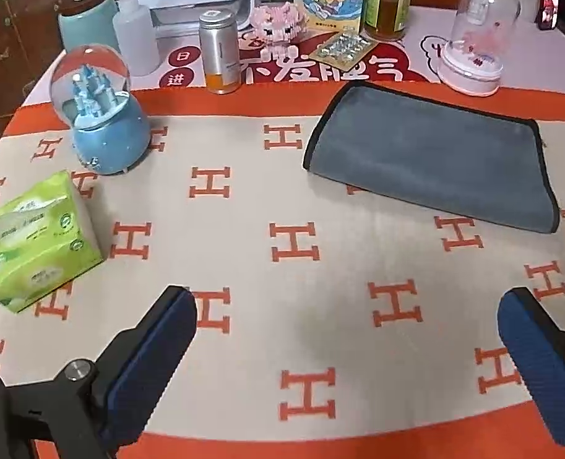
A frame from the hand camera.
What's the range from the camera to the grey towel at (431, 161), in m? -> 0.414 m
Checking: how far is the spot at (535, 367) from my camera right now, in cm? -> 8.1 cm
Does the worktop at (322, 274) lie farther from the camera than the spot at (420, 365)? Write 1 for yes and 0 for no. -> 1
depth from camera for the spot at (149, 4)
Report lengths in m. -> 0.524 m
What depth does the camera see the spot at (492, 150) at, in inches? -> 16.5 in
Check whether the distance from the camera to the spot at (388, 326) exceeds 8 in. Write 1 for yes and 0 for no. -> 1
